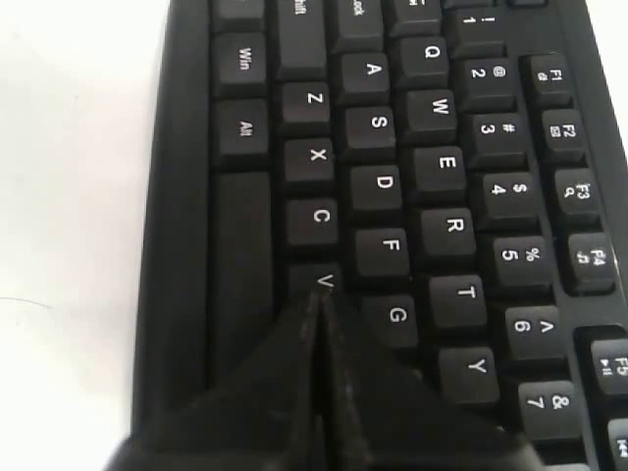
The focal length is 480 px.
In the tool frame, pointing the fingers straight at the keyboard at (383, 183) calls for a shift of 1.9 cm right and 3.3 cm up.
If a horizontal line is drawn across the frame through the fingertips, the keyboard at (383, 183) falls above it.
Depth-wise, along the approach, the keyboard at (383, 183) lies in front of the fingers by 3.4 cm.
